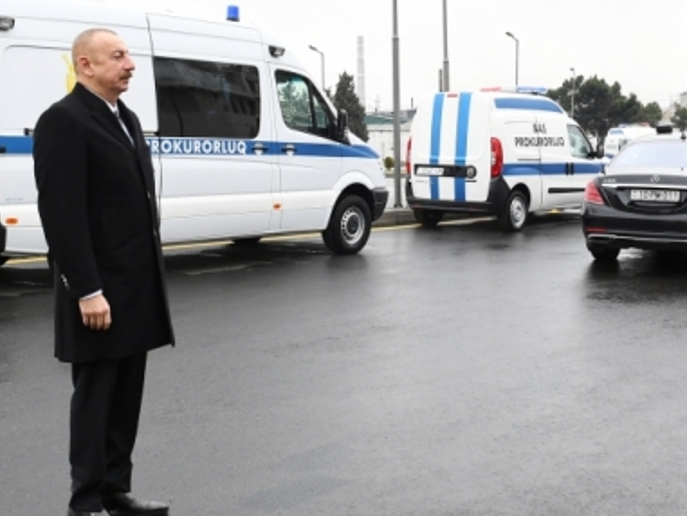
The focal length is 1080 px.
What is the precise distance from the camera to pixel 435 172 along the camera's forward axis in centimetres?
1699

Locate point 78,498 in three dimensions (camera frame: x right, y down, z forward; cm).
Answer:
(-98, 89, 414)

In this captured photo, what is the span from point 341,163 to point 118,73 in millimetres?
9212

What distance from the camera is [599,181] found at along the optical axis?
38.8 ft

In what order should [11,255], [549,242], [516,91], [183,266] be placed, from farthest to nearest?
[516,91], [549,242], [183,266], [11,255]

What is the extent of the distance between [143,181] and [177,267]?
7.93 meters

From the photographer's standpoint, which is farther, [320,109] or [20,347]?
[320,109]

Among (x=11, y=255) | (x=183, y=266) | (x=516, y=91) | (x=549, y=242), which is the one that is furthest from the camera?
(x=516, y=91)

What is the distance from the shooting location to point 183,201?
11.2 metres

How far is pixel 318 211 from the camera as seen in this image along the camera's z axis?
12.9 m

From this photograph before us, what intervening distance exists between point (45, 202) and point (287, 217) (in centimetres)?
858

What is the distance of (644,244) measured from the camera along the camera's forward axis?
11.4m

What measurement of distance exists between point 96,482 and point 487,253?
9.86m

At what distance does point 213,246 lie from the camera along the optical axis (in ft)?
47.0

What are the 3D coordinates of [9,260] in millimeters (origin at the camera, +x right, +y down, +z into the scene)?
(-3796, 20, 12545)

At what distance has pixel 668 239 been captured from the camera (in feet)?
36.7

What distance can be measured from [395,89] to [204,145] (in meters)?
9.98

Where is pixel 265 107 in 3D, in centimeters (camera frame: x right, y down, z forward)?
(-87, -170, 1216)

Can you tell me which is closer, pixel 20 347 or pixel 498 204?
pixel 20 347

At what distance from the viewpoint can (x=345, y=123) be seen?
43.6 feet

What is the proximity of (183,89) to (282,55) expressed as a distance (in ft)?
5.40

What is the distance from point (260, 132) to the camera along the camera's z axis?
12.1 m

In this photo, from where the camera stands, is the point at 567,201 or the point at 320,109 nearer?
the point at 320,109
